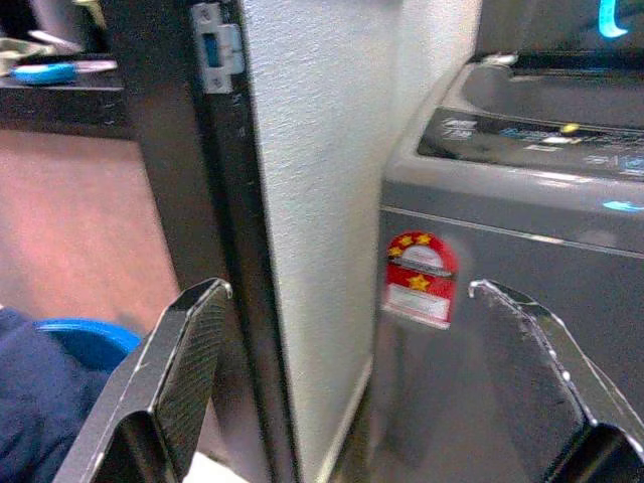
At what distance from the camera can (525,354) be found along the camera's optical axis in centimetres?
8.4

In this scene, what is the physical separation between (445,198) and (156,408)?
365 millimetres

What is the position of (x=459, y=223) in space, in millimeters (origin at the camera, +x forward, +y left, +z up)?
(394, -129, 15)

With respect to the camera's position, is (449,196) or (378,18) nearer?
(449,196)

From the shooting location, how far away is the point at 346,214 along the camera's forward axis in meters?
0.587

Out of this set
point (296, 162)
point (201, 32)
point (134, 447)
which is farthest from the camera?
point (296, 162)

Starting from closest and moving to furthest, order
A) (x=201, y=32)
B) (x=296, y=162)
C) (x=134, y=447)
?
(x=134, y=447) → (x=201, y=32) → (x=296, y=162)

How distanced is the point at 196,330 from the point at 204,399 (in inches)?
0.59

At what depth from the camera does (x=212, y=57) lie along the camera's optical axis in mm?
330

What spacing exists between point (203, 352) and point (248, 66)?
12.09 inches

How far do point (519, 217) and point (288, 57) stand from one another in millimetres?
262

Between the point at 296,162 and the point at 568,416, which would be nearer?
the point at 568,416

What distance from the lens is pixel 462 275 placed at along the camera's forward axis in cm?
41.2

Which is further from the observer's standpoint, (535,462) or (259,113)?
(259,113)

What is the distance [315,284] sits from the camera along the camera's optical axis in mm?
544

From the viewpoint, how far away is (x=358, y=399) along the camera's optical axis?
3.045ft

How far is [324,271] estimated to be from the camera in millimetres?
559

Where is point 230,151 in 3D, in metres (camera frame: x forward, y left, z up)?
(0.374, 0.086, 0.081)

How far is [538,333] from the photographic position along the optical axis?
82 millimetres

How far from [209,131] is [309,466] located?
62.3 centimetres

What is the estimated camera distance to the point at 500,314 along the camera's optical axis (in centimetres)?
9.6

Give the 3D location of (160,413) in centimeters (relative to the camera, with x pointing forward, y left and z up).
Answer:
(6.8, 2.7, -2.9)

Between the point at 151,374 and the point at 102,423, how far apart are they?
1.0 cm
